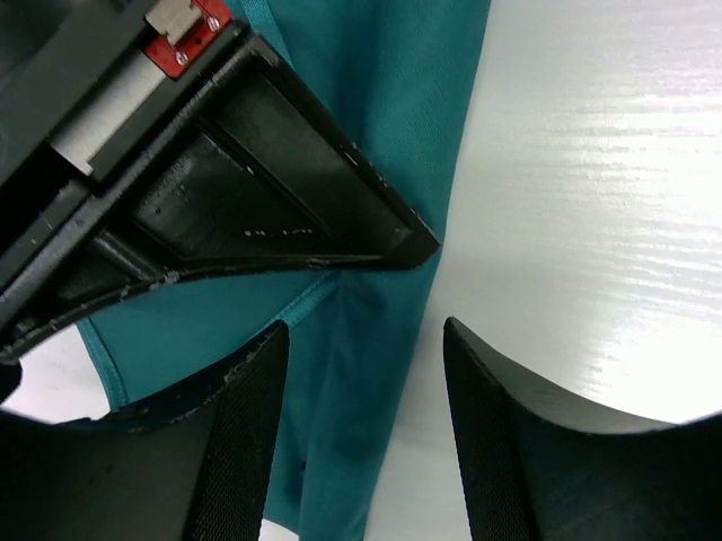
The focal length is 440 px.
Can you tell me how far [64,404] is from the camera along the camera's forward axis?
250 mm

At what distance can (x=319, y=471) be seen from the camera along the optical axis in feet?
0.558

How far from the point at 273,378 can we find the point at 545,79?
0.412ft

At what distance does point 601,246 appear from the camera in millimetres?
138

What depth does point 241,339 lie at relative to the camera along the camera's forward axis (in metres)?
0.197

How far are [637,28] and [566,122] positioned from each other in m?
0.032

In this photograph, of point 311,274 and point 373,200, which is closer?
point 373,200

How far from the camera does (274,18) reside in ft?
0.561

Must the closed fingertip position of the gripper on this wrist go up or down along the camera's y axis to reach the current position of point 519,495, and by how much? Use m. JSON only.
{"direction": "down", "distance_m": 0.019}

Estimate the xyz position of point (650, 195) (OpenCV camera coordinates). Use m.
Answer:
(0.085, -0.023, 0.132)

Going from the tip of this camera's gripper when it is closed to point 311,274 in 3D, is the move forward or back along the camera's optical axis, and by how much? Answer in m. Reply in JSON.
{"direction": "forward", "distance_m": 0.030}

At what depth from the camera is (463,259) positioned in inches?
6.13

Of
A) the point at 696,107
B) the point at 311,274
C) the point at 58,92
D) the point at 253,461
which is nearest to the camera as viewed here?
the point at 58,92

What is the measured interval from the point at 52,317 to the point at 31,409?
0.698ft

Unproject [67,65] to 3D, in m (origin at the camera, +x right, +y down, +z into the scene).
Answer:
(-0.057, -0.039, 0.083)

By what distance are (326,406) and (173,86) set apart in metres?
0.121

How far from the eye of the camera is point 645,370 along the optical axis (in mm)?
136

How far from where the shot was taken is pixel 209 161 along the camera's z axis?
4.32 inches

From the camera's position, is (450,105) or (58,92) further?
(450,105)

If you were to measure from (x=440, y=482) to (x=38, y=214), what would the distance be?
15.2 centimetres

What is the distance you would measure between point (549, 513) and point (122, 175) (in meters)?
0.105

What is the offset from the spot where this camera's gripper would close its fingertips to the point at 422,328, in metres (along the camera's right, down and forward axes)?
(0.022, 0.002, 0.015)

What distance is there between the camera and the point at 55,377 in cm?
25.2

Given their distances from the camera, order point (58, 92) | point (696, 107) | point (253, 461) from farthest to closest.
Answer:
point (696, 107)
point (253, 461)
point (58, 92)

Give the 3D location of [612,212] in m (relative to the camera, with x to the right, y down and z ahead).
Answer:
(0.076, -0.019, 0.136)

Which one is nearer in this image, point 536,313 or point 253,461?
point 253,461

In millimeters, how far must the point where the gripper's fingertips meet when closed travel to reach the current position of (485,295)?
44
